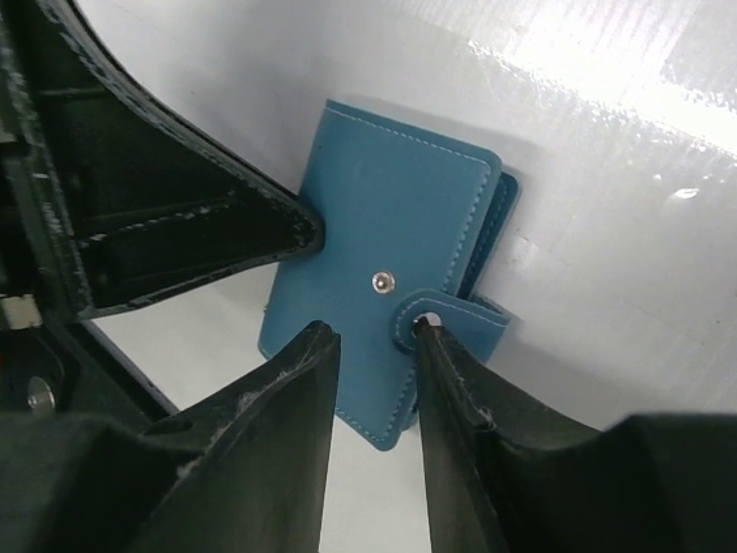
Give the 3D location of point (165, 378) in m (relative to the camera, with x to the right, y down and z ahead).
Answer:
(-0.104, 0.052, 0.264)

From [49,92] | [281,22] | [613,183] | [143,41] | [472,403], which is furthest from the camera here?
[143,41]

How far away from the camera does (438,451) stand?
0.319 ft

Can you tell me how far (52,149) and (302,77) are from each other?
0.098m

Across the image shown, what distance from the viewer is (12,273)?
0.132 metres

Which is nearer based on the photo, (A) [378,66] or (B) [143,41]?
(A) [378,66]

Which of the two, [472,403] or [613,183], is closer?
[472,403]

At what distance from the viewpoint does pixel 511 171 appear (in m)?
0.163

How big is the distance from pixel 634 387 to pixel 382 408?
8.2 cm

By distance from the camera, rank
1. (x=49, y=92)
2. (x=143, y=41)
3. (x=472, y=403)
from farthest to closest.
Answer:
(x=143, y=41), (x=49, y=92), (x=472, y=403)

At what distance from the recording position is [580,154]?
0.152 m

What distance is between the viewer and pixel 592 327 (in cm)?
15.7

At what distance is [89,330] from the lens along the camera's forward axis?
315 mm

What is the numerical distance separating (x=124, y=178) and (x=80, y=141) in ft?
0.047

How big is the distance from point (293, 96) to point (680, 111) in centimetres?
13.4

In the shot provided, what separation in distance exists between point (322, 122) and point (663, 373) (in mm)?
138

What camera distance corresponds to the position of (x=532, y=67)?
155mm

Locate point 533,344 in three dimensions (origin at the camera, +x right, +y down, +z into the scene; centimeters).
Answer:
(5.5, 2.3, 16.7)

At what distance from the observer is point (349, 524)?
0.710 feet

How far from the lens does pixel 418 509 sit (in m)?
0.194

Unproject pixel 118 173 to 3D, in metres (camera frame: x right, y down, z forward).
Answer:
(-0.069, -0.028, 0.142)

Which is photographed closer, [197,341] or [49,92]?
[49,92]

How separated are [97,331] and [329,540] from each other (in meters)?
0.189
